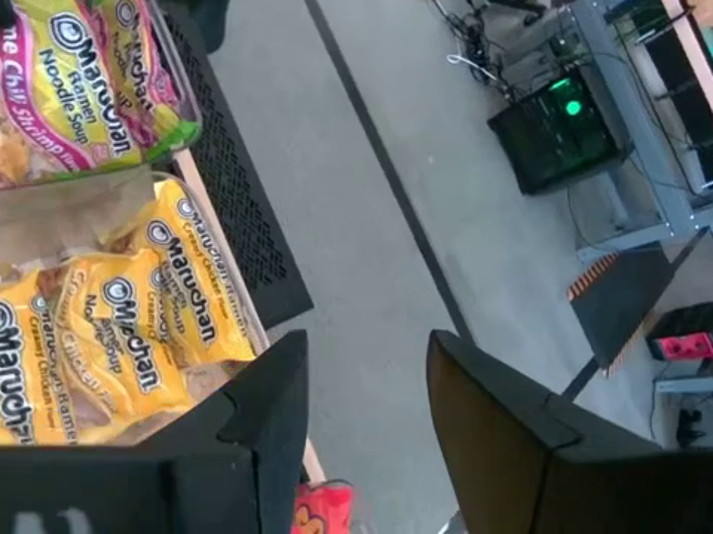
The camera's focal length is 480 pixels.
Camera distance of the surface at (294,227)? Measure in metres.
I'd estimate 1.529 m.
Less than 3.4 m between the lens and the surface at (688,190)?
yep
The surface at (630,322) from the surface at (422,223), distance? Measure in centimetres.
It's about 166.1 cm.
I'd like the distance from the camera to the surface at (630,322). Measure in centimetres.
That's 282.4 cm.
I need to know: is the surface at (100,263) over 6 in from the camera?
yep
